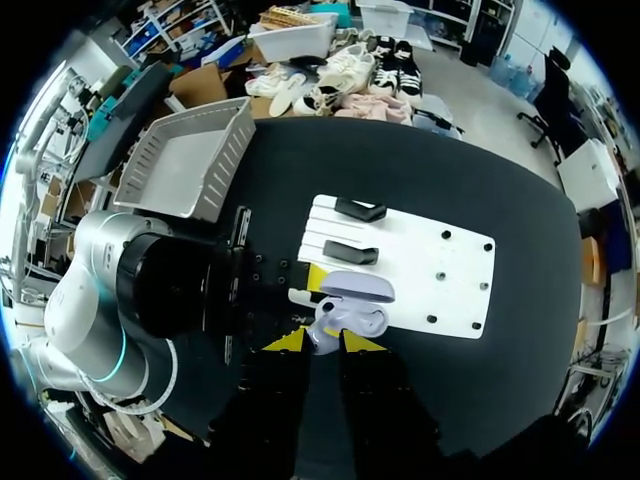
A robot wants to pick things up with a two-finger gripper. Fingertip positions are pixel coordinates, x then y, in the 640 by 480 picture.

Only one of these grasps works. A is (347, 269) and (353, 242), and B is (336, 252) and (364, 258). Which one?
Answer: A

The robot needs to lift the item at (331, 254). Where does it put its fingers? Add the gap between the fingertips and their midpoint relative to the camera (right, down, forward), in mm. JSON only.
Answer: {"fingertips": [[346, 271], [353, 240]], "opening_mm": 42, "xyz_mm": [34, 6, 277]}

